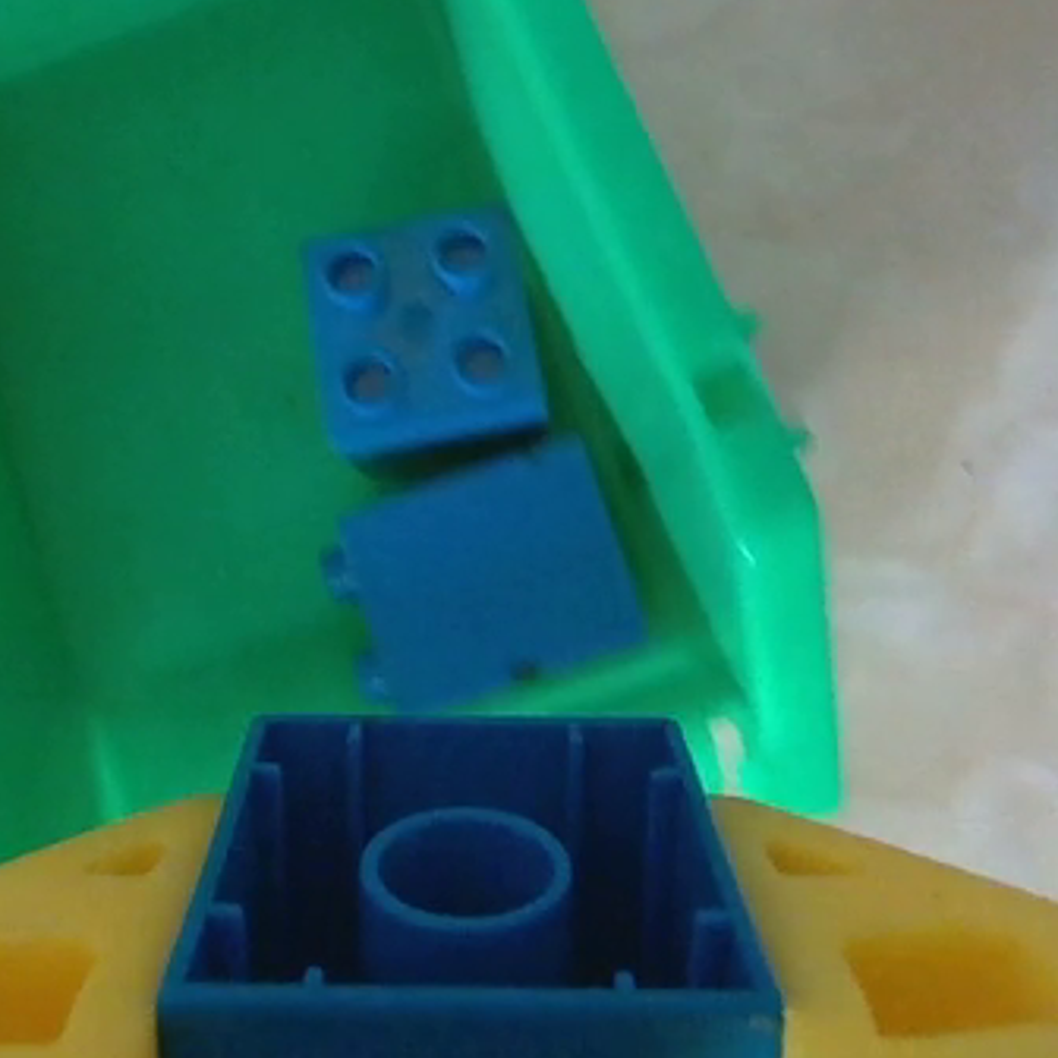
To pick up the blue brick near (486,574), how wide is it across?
0.04 metres, roughly.
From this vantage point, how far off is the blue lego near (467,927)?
About 0.08 metres from the camera.
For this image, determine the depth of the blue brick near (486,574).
Around 0.18 metres.
